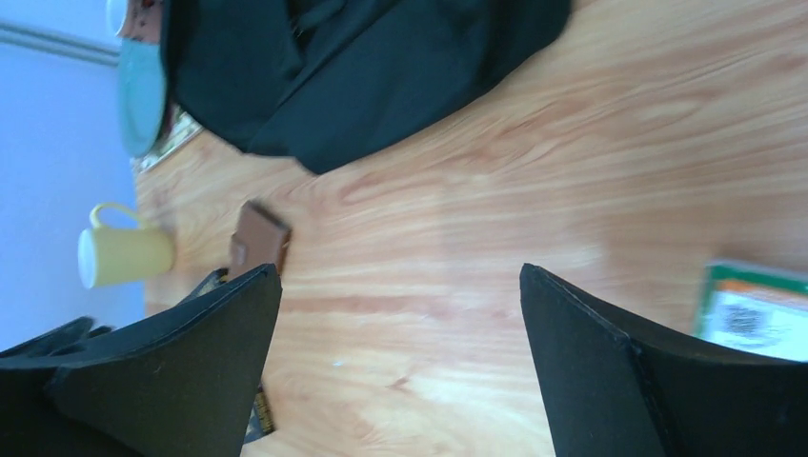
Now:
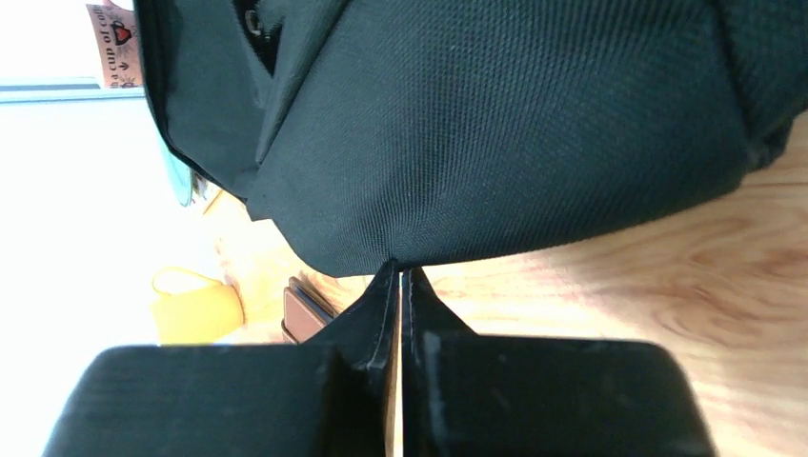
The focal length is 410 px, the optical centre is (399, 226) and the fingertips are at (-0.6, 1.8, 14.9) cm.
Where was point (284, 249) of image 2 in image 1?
[242, 183]
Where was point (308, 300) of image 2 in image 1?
[263, 215]
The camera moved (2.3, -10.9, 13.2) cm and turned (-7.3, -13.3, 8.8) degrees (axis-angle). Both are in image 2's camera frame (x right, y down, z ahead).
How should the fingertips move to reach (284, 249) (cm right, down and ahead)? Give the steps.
Same point in image 1: (242, 183)
Lens distortion: small
Without the rotation = (242, 183) rotated by (7.3, 13.3, -8.8) degrees = (334, 150)
Parallax in y = 150 - 249 = -99 px
Pixels from centre = 150 - 226 = -76 px
Depth = (focal length * move down - pixels from centre * move ahead) / parallax = (410 * (-10.9) - (-76) * 13.2) / (-99) = (-4469 - (-1003.2)) / (-99) = -3465.8 / (-99) = 35.0 cm
Right of the camera = (x - centre x) * depth / focal length = (284 - 399) * 35.0 / 410 = -9.8 cm
Down from the camera = (y - centre y) * depth / focal length = (249 - 226) * 35.0 / 410 = 2.0 cm
From the fingertips = (right, down, depth) - fingertips = (-9.8, 2.0, 35.0) - (-0.6, 1.8, 14.9) = (-9.2, 0.2, 20.1) cm
Between the fingers? no
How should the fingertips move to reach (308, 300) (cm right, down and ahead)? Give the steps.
Same point in image 1: (263, 215)
Lens distortion: small
Without the rotation = (263, 215) rotated by (7.3, 13.3, -8.8) degrees = (358, 177)
Parallax in y = 177 - 300 = -123 px
Pixels from centre = 177 - 226 = -49 px
Depth = (focal length * move down - pixels from centre * move ahead) / parallax = (410 * (-10.9) - (-49) * 13.2) / (-123) = (-4469 - (-646.8)) / (-123) = -3822.2 / (-123) = 31.1 cm
Right of the camera = (x - centre x) * depth / focal length = (308 - 399) * 31.1 / 410 = -6.9 cm
Down from the camera = (y - centre y) * depth / focal length = (300 - 226) * 31.1 / 410 = 5.6 cm
From the fingertips = (right, down, depth) - fingertips = (-6.9, 5.6, 31.1) - (-0.6, 1.8, 14.9) = (-6.3, 3.8, 16.2) cm
Between the fingers? no
